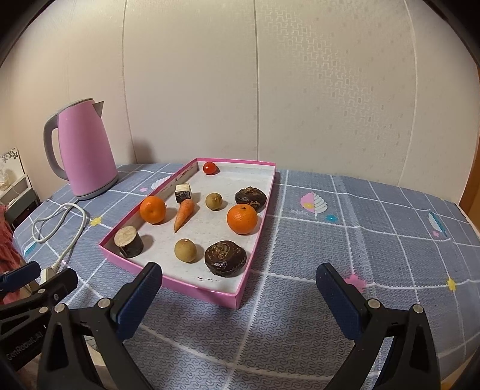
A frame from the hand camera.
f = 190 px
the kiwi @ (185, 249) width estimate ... 3 cm.
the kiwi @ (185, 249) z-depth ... 20 cm.
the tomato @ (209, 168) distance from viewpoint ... 39 cm.
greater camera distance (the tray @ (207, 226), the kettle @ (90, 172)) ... The kettle.
